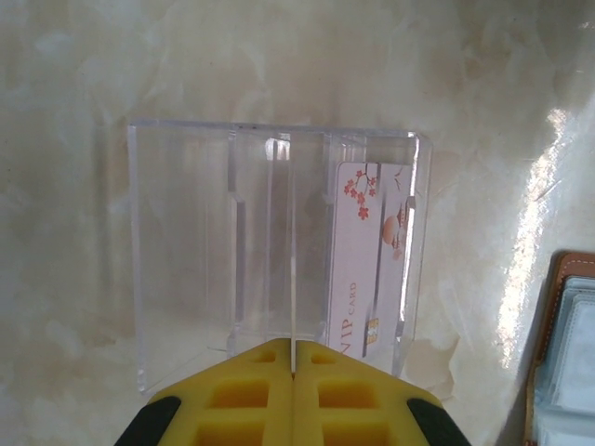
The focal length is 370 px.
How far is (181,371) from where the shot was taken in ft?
0.673

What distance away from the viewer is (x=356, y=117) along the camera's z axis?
0.575ft

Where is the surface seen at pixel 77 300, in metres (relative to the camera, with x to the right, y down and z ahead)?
(-0.119, 0.042, 0.203)

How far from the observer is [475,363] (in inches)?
7.55

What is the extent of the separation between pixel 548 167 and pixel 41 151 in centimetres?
25.4

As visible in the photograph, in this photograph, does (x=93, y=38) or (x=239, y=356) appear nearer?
(x=239, y=356)

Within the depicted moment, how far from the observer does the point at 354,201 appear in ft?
0.466

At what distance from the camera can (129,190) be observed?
18.9 centimetres

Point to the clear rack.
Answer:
(187, 260)

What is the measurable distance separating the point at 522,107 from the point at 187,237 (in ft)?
0.574

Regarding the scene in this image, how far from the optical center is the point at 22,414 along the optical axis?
8.59 inches

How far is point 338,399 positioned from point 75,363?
0.198 metres

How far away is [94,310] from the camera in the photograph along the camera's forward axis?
0.203 m

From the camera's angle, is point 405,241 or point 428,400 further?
point 405,241

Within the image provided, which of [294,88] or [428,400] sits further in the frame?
[294,88]

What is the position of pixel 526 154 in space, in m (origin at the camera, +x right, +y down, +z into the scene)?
(0.112, -0.034, 0.173)

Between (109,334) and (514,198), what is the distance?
22.6 centimetres

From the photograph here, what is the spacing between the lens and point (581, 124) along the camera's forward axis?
0.168 m
